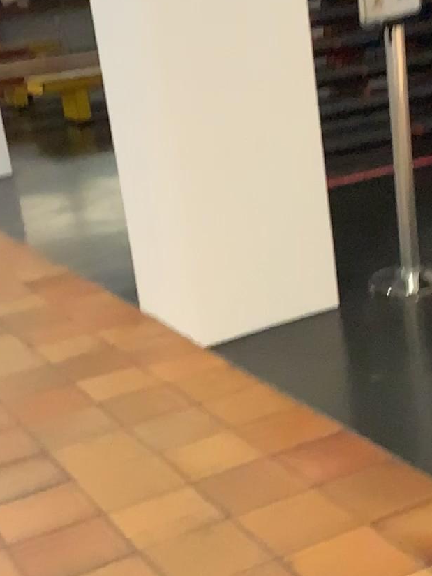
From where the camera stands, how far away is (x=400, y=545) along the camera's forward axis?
2534 millimetres

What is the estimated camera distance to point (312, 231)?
4.14 metres

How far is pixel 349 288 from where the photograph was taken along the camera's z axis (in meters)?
4.09

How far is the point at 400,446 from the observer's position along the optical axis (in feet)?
9.96

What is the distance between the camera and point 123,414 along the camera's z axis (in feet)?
11.4

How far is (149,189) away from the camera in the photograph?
408 centimetres

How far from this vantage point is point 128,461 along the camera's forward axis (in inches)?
124

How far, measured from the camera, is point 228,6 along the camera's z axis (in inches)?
149

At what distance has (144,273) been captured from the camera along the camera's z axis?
4332 mm
